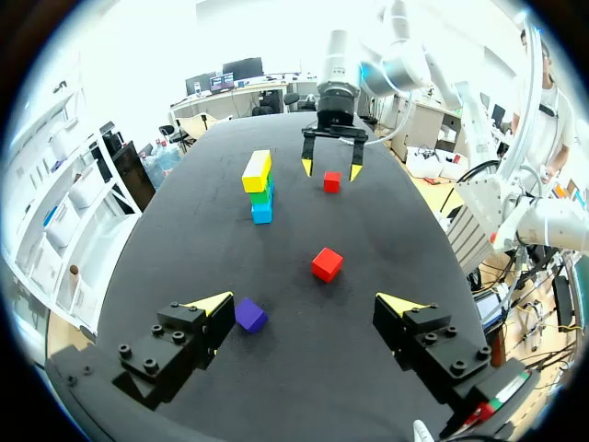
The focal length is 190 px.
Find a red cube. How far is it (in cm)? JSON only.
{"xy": [328, 262], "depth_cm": 25.0}
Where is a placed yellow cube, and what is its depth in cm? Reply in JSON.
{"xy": [254, 177], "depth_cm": 28.3}
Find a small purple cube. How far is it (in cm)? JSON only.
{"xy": [250, 317], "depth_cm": 20.2}
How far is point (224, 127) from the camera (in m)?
0.729
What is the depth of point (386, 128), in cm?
236.5
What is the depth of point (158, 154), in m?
1.546
